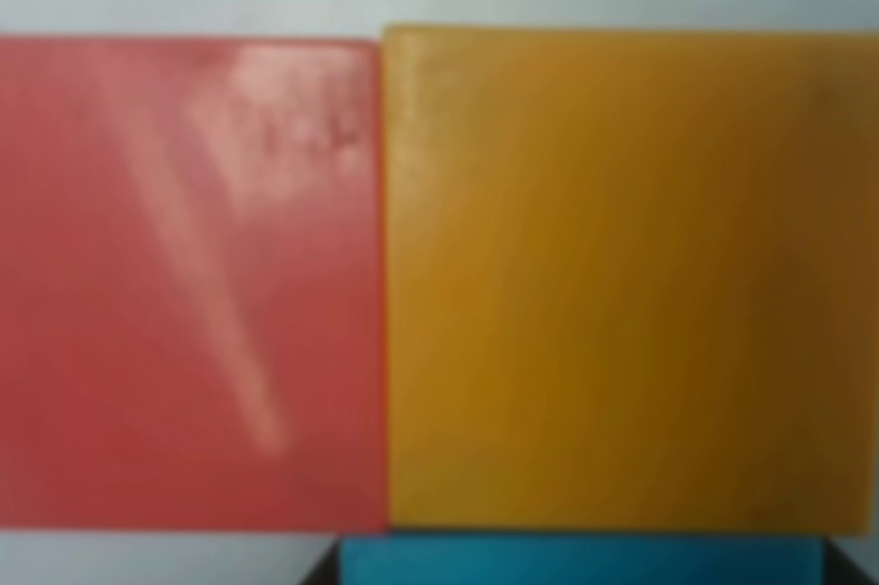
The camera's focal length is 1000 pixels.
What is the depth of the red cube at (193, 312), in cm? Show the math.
Actual span ≈ 4.2 cm
Opposite edges: (193, 38), (193, 529)
Span in the image = 529 − 38 = 491 px
Depth = focal length × actual span ÷ span in the image = 1000 × 4.2 ÷ 491 = 8.6 cm
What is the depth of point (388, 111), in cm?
8.0
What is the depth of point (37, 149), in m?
0.082
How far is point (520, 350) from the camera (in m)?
0.084
